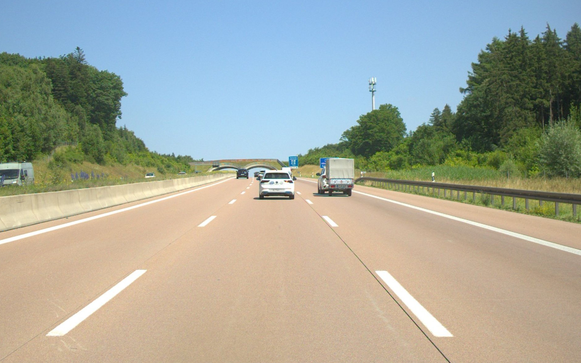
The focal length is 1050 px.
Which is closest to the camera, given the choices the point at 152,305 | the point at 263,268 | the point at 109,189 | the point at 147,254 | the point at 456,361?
the point at 456,361

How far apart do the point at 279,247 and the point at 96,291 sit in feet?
24.6

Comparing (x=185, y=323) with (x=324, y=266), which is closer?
(x=185, y=323)

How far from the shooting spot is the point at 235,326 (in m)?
10.1

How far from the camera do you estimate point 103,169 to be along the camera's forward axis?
156ft

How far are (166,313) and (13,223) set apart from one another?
51.1 ft

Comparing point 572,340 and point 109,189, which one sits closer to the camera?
point 572,340

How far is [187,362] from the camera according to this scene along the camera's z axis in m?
8.33

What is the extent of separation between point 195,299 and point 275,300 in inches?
36.4

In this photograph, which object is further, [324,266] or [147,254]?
[147,254]

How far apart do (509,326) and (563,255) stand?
8670 millimetres

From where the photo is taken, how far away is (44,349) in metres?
8.79

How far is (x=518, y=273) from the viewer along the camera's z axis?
49.7 feet

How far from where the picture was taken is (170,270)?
51.1 ft

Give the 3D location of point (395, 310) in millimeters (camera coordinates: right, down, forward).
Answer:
(1112, 1365, 11196)

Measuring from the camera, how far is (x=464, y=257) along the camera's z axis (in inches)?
705

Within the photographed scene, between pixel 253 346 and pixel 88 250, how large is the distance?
1073cm

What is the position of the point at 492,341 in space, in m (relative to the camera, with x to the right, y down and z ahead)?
(1.77, 1.40, 9.25)

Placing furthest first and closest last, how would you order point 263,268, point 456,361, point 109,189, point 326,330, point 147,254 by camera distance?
point 109,189 > point 147,254 > point 263,268 > point 326,330 > point 456,361

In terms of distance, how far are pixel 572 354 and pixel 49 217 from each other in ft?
74.2

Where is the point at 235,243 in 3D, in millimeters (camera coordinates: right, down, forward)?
(-1092, 1219, 21001)

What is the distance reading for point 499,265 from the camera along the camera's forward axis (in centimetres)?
1639

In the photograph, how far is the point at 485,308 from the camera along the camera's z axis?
11463mm
